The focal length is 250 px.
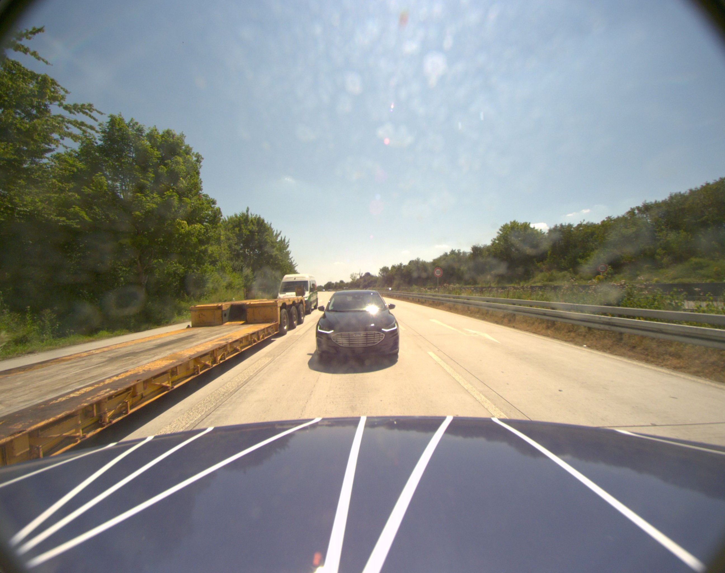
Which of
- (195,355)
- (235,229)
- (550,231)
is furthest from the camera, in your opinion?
(235,229)

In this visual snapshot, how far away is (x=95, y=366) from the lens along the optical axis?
4.23 meters

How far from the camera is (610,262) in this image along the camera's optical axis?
887 inches

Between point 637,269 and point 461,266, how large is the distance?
30.2m

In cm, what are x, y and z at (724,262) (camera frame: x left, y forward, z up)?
(-2123, 1498, 159)

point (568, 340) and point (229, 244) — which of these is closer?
point (568, 340)

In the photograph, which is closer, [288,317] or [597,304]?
[597,304]

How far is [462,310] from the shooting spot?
13648mm

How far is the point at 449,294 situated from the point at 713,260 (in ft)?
53.2

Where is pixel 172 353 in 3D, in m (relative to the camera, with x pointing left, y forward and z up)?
(3.76, 5.01, -1.25)

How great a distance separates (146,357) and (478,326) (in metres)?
9.90

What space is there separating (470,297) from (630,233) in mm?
17348

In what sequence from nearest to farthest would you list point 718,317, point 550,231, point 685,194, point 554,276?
point 718,317 → point 685,194 → point 554,276 → point 550,231

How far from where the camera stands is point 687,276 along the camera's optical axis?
16625 millimetres

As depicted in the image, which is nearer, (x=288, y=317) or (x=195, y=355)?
(x=195, y=355)

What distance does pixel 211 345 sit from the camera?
5507 millimetres

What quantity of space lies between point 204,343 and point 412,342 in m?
5.34

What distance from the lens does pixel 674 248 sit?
713 inches

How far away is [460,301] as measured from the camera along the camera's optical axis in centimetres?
1661

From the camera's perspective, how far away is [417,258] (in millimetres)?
75188

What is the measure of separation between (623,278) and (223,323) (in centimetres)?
2826

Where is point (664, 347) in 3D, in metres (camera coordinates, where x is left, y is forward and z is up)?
(-5.60, 4.74, -1.08)

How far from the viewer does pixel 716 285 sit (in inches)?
570
